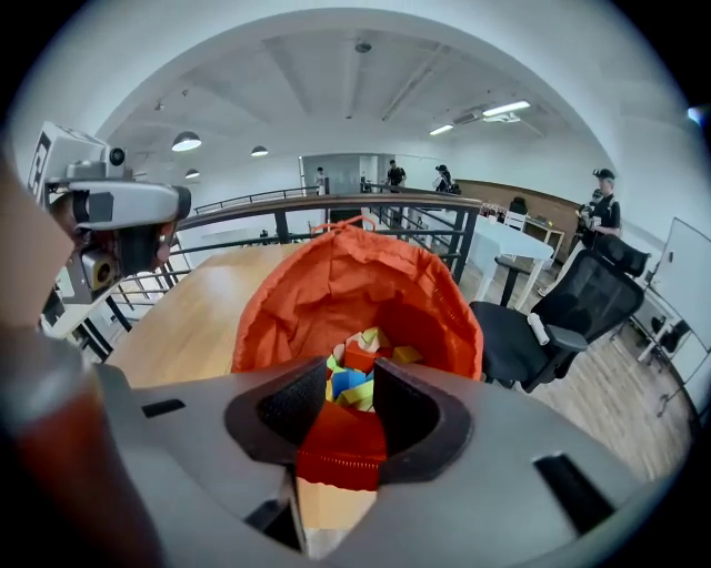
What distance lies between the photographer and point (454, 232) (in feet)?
3.544

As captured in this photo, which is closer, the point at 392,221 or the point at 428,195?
the point at 428,195

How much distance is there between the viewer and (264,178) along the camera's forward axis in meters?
5.428

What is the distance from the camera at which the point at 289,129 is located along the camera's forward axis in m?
4.276

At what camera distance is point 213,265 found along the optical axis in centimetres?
73.9

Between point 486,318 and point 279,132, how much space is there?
6.969m

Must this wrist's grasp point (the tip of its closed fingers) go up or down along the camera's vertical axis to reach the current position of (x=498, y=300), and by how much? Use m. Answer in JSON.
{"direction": "down", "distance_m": 0.200}

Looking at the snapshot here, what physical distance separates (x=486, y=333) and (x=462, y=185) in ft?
21.416

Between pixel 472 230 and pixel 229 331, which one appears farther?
pixel 472 230

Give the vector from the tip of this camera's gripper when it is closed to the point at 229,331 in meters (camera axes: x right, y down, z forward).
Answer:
(-0.327, 0.091, 0.284)

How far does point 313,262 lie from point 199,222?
1291 mm

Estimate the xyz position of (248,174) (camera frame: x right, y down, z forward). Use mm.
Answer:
(-3904, -3949, 5177)

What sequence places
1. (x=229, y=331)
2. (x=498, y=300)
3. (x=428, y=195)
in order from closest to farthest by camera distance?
(x=229, y=331), (x=428, y=195), (x=498, y=300)

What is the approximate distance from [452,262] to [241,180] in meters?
7.437

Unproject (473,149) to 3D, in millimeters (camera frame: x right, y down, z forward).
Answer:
(3972, -4213, 3906)

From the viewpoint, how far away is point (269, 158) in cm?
490.9

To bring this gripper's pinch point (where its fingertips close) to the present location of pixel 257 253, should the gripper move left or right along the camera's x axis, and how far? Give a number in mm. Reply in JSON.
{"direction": "left", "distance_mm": 508}

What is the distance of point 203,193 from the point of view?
521.7cm

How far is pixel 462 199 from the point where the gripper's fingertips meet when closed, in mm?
1263

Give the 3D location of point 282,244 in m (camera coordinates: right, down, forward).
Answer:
(-0.404, -0.201, 0.938)

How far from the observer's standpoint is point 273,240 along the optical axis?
3.351ft

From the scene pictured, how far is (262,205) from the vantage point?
897 mm

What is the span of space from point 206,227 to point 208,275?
7988 mm

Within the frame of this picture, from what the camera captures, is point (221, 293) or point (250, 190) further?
point (250, 190)

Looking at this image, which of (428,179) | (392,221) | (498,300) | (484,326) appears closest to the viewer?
(484,326)

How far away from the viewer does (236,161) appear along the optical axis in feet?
15.337

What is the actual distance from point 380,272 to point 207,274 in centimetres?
86.6
